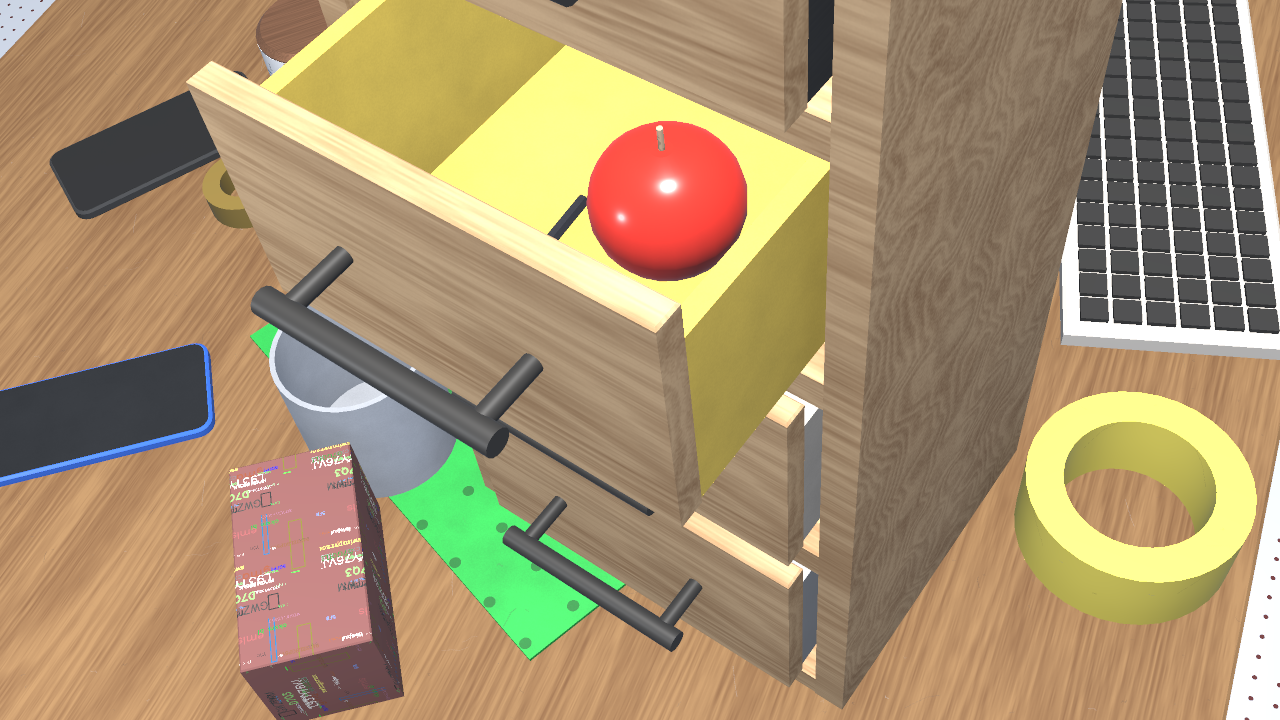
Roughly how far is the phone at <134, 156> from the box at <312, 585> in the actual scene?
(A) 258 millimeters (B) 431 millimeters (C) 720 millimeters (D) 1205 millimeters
B
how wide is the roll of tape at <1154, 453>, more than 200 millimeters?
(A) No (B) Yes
A
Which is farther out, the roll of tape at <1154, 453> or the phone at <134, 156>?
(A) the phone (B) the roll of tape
A
